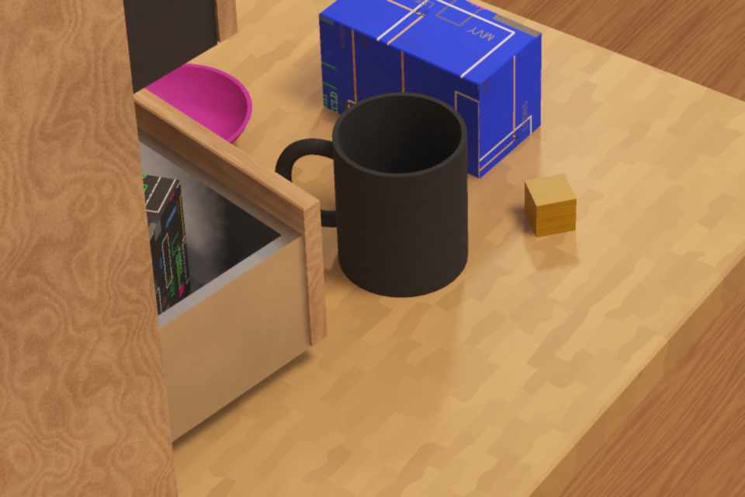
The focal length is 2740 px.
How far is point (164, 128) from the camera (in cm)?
155.0
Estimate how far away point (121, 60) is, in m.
1.28
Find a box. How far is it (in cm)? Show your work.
Pixel: (438, 65)
Endpoints: (319, 23), (540, 118)
Span in pixels = √((540 - 319)² + (118 - 23)²) = 241 px
Real span ≈ 15.0 cm
Distance = focal length × real span / span in pixels = 2740 × 15.0 / 241 = 170.5 cm
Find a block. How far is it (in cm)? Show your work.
Pixel: (550, 205)
Endpoints: (545, 177), (555, 233)
Span in pixels = √((555 - 545)² + (233 - 177)²) = 57 px
Real span ≈ 3.4 cm
Distance = focal length × real span / span in pixels = 2740 × 3.4 / 57 = 163.4 cm
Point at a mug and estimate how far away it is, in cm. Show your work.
Pixel: (393, 211)
Endpoints: (345, 111), (457, 276)
Span in pixels = √((457 - 345)² + (276 - 111)²) = 199 px
Real span ≈ 11.8 cm
Distance = focal length × real span / span in pixels = 2740 × 11.8 / 199 = 162.5 cm
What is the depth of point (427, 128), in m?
1.61
